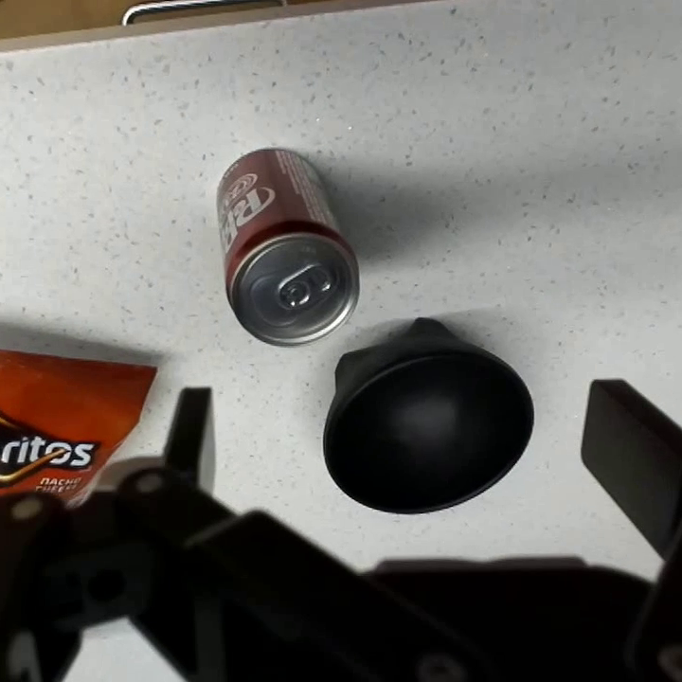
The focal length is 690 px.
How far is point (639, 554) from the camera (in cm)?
57.0
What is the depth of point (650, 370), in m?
0.456
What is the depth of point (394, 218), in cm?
37.8
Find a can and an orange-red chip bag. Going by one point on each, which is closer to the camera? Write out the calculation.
Can: pixel (290, 259), depth: about 27.7 cm
Orange-red chip bag: pixel (21, 418), depth: about 37.4 cm
Compare the depths: 27.7 < 37.4
Answer: can
